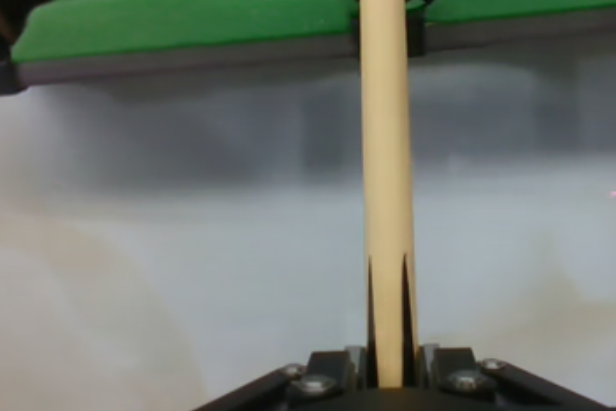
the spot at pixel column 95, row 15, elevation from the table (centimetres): 6.9
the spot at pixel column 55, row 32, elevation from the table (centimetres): 7.0
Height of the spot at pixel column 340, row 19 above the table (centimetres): 7.1
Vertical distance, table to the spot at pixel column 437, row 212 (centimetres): 0.0
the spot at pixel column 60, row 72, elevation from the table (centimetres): 6.9
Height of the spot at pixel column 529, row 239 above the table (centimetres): 0.0
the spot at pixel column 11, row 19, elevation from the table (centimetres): 4.9
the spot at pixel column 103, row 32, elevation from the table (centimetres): 7.0
